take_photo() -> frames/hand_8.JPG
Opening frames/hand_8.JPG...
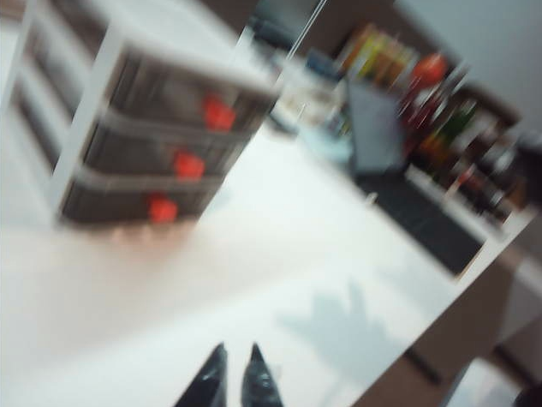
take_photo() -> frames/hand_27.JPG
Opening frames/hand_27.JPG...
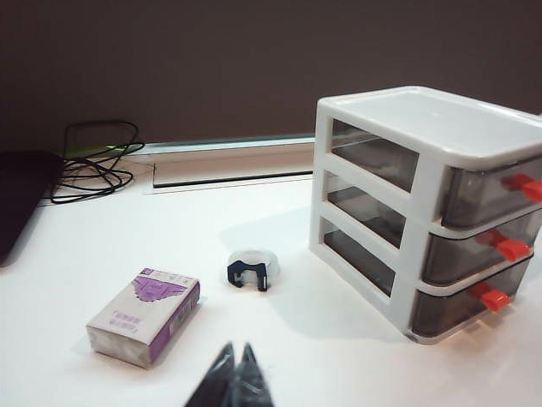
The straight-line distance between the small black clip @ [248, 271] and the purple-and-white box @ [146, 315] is 0.100 meters.
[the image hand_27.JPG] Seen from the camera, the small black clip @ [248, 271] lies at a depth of 0.359 meters.
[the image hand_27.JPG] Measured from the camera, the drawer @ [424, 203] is 0.265 meters away.
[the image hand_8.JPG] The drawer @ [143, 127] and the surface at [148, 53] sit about 0.049 meters from each other.
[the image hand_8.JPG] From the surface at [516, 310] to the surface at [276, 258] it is 1.228 meters.
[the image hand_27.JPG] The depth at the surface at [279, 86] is 0.637 meters.
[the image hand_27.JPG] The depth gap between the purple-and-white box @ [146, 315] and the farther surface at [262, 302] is 0.053 meters.
